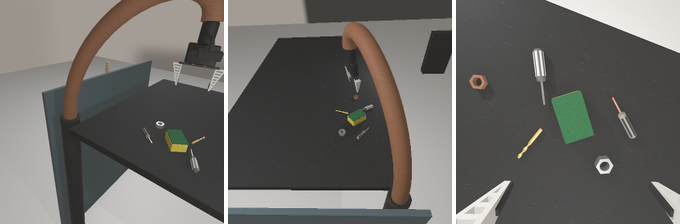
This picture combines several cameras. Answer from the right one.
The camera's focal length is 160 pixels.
[request] What's the remaining forward stroke to the nut @ (605, 168)? A rough figure will do.
[reply] 212 mm
[request] Which direction along the image's vertical axis must the gripper shift to point at the screwdriver @ (540, 68)?
[reply] up
[request] In the direction the gripper is pointing, how far off is the drill bit @ (530, 142)? A rough figure will do.
[reply] 212 mm
[request] In the left-right direction, how far is the drill bit @ (530, 142) from the fingers? A rough figure will do.
[reply] left: 86 mm
